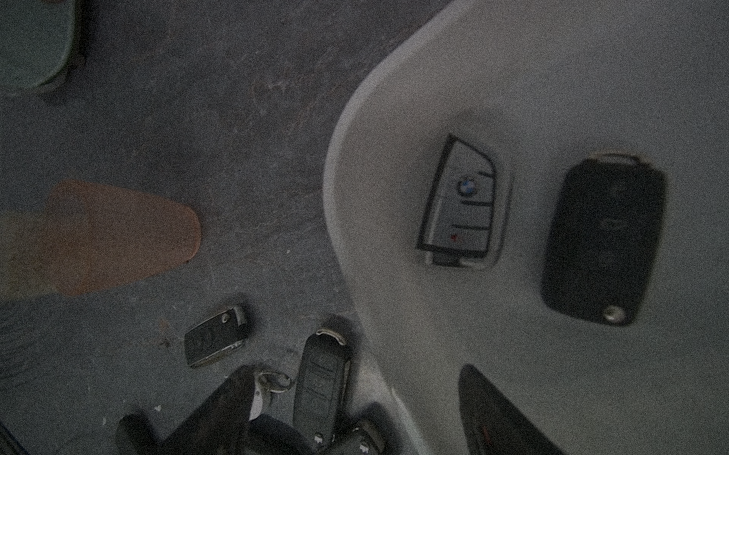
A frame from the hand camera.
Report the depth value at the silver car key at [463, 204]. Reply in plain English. Looks like 0.129 m.
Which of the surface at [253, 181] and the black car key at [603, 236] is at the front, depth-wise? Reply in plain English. Should be the black car key at [603, 236].
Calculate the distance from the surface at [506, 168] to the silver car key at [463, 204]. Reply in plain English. It's about 0.024 m.
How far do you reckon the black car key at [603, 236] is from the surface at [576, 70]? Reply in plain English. It's about 0.074 m.
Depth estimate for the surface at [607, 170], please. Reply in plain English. It's roughly 0.107 m from the lens.
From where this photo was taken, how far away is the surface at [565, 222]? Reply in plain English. Somewhere near 0.112 m.
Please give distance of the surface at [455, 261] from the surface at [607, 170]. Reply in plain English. approx 0.072 m
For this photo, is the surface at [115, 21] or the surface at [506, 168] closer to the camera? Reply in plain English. The nearer one is the surface at [506, 168].
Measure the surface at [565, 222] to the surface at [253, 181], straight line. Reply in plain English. Roughly 0.204 m.
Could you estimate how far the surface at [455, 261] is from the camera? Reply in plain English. The depth is 0.133 m.
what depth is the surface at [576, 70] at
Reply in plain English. It's 0.120 m away.
